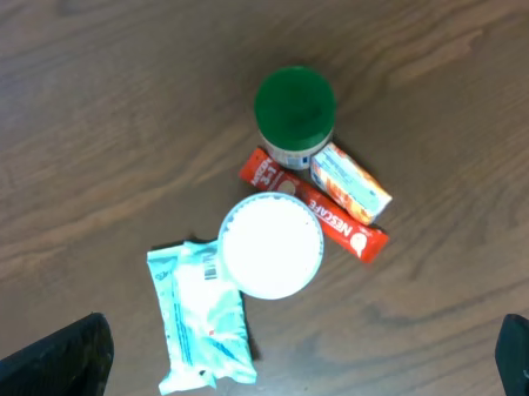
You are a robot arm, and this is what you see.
The left/right gap between the gripper fingers and the orange packet seen at (362,240) measures 5.6 centimeters to the right.
Measured from the camera, the orange packet seen at (362,240) is 35.2 centimeters away.
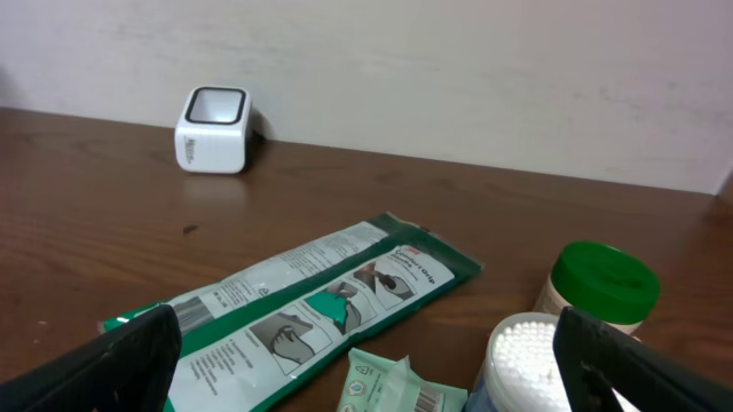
The left/right gap between the gripper fingers and the barcode seen at (191,310) measures 13.3 centimeters to the left.
Measured from the camera, the barcode seen at (191,310) is 28.5 centimeters away.
